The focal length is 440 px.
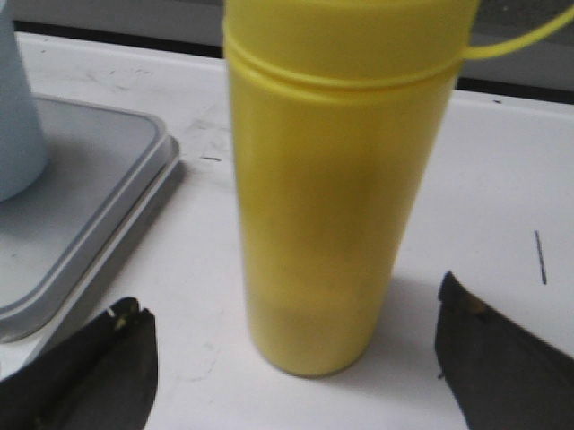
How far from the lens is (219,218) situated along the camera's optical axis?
0.267 metres

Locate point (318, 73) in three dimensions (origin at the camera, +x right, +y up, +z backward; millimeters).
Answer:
(8, 29, -98)

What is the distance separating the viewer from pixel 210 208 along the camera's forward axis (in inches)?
10.74

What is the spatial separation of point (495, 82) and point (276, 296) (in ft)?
0.993

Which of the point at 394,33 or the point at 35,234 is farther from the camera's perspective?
the point at 35,234

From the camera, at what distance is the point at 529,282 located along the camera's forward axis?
23.7cm

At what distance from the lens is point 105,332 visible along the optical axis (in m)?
0.091

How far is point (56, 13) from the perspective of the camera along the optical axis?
426mm

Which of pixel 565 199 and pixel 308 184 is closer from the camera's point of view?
pixel 308 184

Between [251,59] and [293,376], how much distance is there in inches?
5.78

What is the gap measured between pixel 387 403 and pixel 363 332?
3.1 cm

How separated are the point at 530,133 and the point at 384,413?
243 mm

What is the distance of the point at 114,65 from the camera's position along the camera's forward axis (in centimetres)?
39.4

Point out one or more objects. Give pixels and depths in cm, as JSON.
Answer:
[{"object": "bottle", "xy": [334, 180], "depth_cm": 11.8}]

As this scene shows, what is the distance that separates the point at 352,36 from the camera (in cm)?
9.2

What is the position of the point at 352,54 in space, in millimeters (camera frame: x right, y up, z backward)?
(15, 32, -94)

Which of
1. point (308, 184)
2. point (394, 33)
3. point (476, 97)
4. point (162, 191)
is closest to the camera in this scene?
point (394, 33)

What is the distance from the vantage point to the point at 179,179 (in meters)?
0.291
